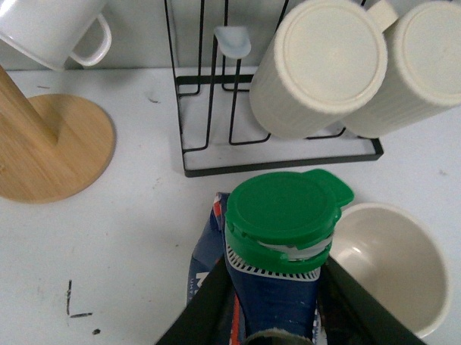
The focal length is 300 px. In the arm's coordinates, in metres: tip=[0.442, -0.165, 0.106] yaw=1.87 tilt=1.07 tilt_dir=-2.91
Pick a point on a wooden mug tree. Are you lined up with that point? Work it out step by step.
Wooden mug tree: at (56, 136)
Where the gripper would land if it went straight down: (269, 250)
Gap right in the image ≈ -0.172 m
Gap up in the image ≈ 0.158 m
Image right, in the arm's axes = (cos(yaw), sin(yaw)) = (cos(1.87), sin(1.87)) = (-0.295, 0.956)
Image up, in the arm's axes = (-sin(yaw), cos(yaw)) = (-0.956, -0.295)
Move = gap right * image right + gap up * image up = -0.172 * (-0.295, 0.956) + 0.158 * (-0.956, -0.295) = (-0.100, -0.211) m
Target = tip + move = (0.442, -0.165) + (-0.100, -0.211) = (0.342, -0.376) m
Length of the move = sqrt((-0.100)^2 + (-0.211)^2) = 0.233 m
Lined up (within 0.02 m)? 0.233 >= 0.02, so no
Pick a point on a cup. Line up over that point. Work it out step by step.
Cup: at (321, 71)
Where the gripper would land if it went straight down: (269, 250)
Gap right in the image ≈ 0.041 m
Gap up in the image ≈ 0.121 m
Image right, in the arm's axes = (cos(yaw), sin(yaw)) = (cos(1.87), sin(1.87)) = (-0.295, 0.956)
Image up, in the arm's axes = (-sin(yaw), cos(yaw)) = (-0.956, -0.295)
Move = gap right * image right + gap up * image up = 0.041 * (-0.295, 0.956) + 0.121 * (-0.956, -0.295) = (-0.128, 0.004) m
Target = tip + move = (0.442, -0.165) + (-0.128, 0.004) = (0.314, -0.161) m
Length of the move = sqrt((-0.128)^2 + 0.004^2) = 0.128 m
Already lined up (within 0.02 m)? 0.128 >= 0.02, so no
